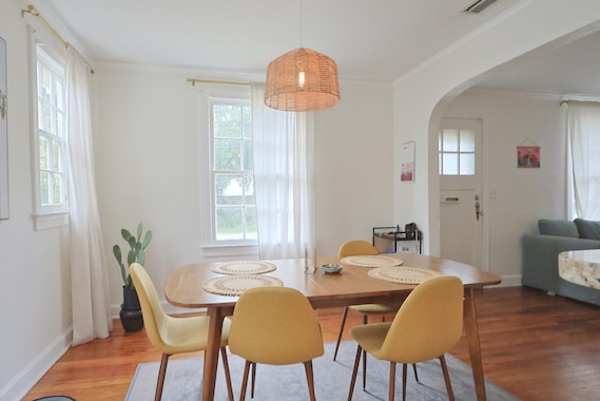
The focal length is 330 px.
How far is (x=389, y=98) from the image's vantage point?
4180 mm

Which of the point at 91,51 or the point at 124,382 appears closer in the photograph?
the point at 124,382

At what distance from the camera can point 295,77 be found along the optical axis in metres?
1.87

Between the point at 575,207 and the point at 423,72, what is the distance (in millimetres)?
3129

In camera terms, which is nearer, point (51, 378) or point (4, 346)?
point (4, 346)

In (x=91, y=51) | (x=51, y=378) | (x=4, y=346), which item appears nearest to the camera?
(x=4, y=346)

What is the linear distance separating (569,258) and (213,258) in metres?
3.19

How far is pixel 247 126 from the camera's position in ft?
12.4

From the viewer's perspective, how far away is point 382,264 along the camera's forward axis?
2254 millimetres

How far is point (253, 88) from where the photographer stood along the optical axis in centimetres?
363

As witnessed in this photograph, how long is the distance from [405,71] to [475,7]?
1265 mm

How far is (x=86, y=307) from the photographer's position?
2.74 m

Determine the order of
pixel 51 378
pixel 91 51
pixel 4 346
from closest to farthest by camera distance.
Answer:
pixel 4 346
pixel 51 378
pixel 91 51

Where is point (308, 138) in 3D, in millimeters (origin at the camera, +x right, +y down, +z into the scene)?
(91, -690, 3774)

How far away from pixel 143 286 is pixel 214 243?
6.73ft

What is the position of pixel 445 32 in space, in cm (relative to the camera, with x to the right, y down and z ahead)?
(123, -143, 291)

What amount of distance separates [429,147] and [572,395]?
2.30 meters

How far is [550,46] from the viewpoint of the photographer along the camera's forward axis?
239 cm

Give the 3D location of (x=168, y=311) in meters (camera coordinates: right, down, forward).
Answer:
(-1.42, 1.19, 3.52)

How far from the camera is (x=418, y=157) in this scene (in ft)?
12.2

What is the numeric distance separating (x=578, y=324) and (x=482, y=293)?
108cm

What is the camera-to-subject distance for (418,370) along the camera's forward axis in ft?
7.73
